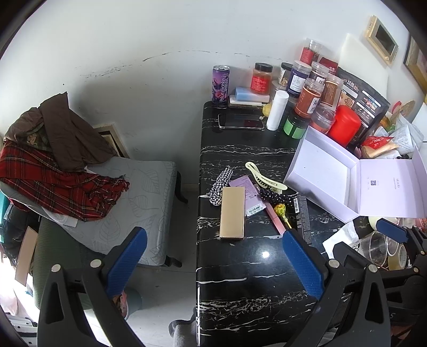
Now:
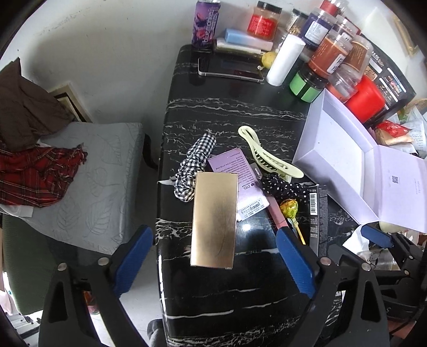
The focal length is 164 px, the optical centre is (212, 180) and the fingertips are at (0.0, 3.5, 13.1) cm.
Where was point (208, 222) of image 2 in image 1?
[230, 214]
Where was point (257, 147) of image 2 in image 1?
[258, 174]
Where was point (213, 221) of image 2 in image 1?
[232, 213]
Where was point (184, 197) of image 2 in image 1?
[215, 202]
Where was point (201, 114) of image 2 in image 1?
[223, 156]
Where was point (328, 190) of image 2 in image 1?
[309, 197]
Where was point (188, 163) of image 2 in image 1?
[217, 184]
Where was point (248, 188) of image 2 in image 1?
[253, 197]
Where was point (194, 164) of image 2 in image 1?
[220, 184]
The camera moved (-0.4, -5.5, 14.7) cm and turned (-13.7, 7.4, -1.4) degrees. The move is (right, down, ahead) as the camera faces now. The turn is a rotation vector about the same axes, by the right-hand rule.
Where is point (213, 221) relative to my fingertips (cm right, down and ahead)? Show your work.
In image 1: (232, 213)
Lens distortion: small
With the camera's turn undone = (232, 213) rotated by (13.7, -7.4, 1.4) degrees = (210, 173)
Disparity in y = 173 - 221 = -48 px
Pixels from centre = 173 - 180 = -7 px
Depth = (focal length * move down - pixels from centre * move ahead) / disparity = (164 * (-5.5) - (-7) * 14.7) / (-48) = (-902 - (-102.9)) / (-48) = -799.1 / (-48) = 16.6 cm
Right of the camera = (x - centre x) * depth / focal length = (213 - 212) * 16.6 / 164 = 0.1 cm
Down from the camera = (y - centre y) * depth / focal length = (221 - 180) * 16.6 / 164 = 4.2 cm
From the fingertips = (right, down, depth) - fingertips = (0.1, 4.2, 16.6) - (0.0, 3.5, 13.1) = (0.1, 0.7, 3.5) cm
Would the fingertips close on that exact spot? no
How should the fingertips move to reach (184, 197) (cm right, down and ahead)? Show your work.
In image 1: (215, 202)
Lens distortion: small
With the camera's turn undone = (215, 202) rotated by (13.7, -7.4, 1.4) degrees = (194, 162)
Disparity in y = 162 - 197 = -35 px
Pixels from centre = 162 - 180 = -18 px
Depth = (focal length * move down - pixels from centre * move ahead) / disparity = (164 * (-5.5) - (-18) * 14.7) / (-35) = (-902 - (-264.6)) / (-35) = -637.4 / (-35) = 18.2 cm
Right of the camera = (x - centre x) * depth / focal length = (184 - 212) * 18.2 / 164 = -3.1 cm
Down from the camera = (y - centre y) * depth / focal length = (197 - 180) * 18.2 / 164 = 1.9 cm
From the fingertips = (right, down, depth) - fingertips = (-3.1, 1.9, 18.2) - (0.0, 3.5, 13.1) = (-3.1, -1.6, 5.1) cm
Would the fingertips close on that exact spot? no
